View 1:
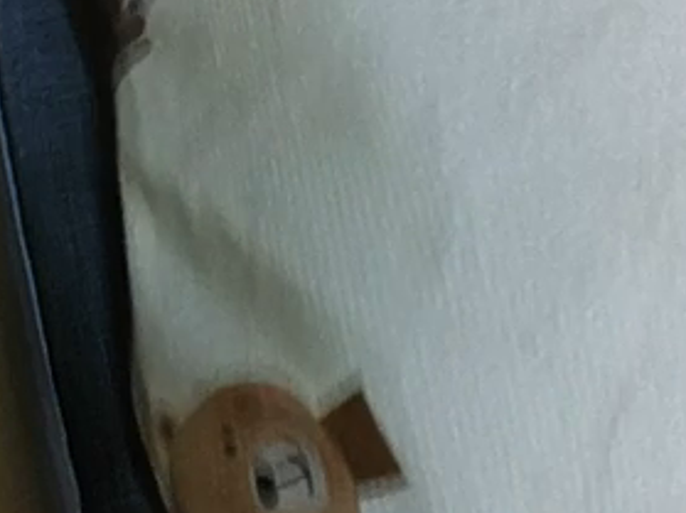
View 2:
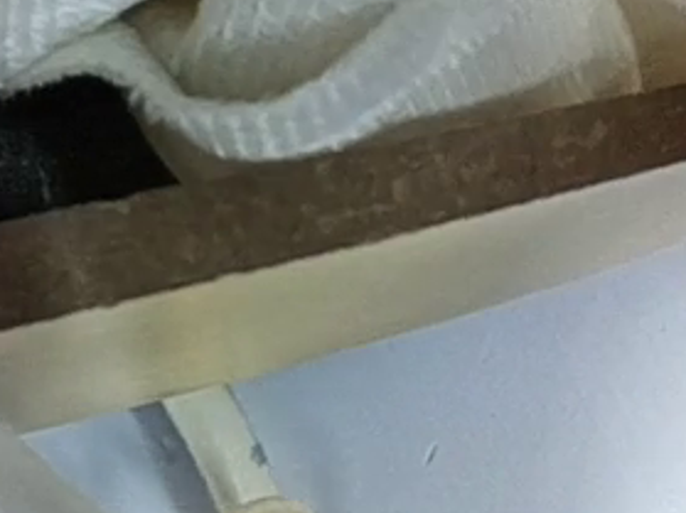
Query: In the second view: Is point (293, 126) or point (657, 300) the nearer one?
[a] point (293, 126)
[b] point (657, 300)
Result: a
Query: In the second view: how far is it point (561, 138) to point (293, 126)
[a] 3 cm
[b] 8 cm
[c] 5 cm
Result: a
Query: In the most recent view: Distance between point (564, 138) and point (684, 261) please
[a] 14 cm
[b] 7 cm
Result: a
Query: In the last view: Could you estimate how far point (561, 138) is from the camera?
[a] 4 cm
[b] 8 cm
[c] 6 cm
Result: b
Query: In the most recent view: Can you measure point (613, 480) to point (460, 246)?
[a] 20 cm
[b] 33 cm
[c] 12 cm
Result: c
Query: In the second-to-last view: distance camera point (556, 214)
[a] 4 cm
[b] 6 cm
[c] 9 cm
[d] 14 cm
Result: c
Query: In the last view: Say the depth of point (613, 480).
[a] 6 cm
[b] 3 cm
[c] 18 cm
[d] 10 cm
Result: c
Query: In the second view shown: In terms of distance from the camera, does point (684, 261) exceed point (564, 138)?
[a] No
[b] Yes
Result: b
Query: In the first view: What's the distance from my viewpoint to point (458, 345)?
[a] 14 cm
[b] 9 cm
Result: b
